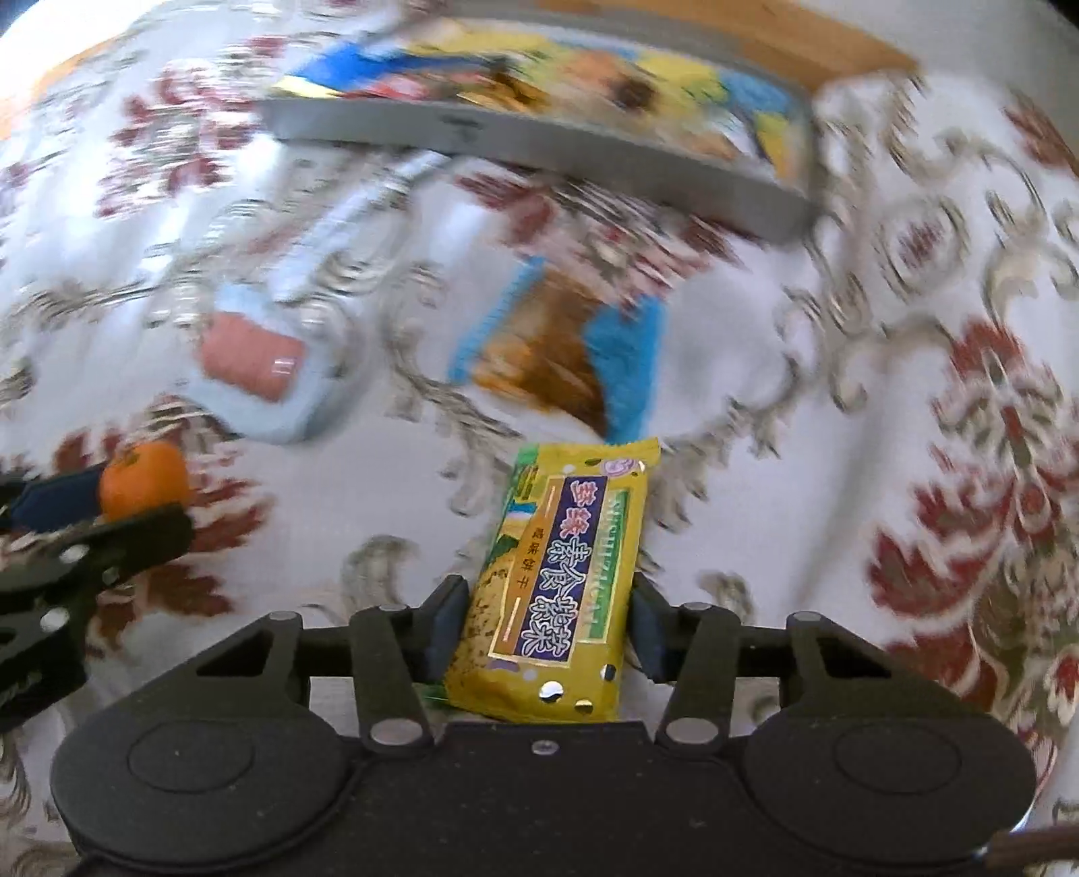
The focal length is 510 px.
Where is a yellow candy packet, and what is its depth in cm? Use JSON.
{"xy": [541, 643], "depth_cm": 12.1}
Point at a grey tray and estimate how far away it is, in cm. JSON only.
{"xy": [766, 208], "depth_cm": 20.6}
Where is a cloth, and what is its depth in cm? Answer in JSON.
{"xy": [863, 415], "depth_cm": 19.6}
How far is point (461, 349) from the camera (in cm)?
22.4
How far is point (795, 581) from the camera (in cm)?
16.8
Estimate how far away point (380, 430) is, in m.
0.213
